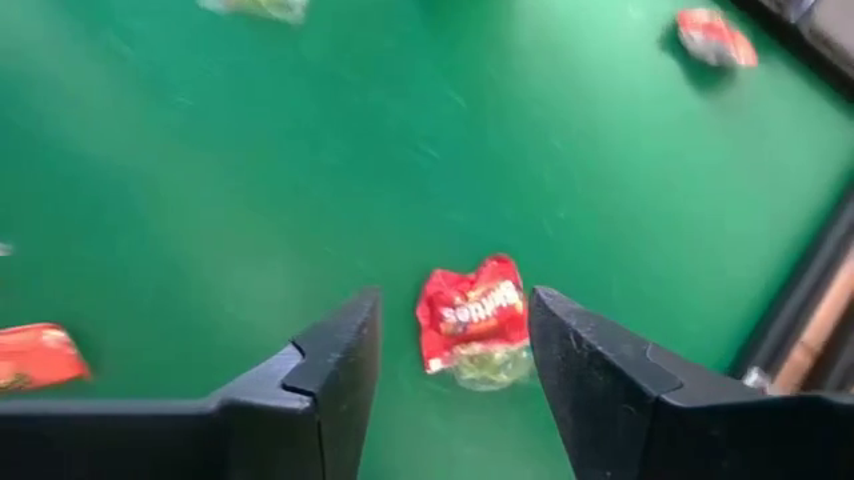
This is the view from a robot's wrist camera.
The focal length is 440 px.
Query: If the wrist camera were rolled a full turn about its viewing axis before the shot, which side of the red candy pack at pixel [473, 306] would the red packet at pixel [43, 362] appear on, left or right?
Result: left
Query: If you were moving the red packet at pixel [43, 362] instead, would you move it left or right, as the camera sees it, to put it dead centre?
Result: right
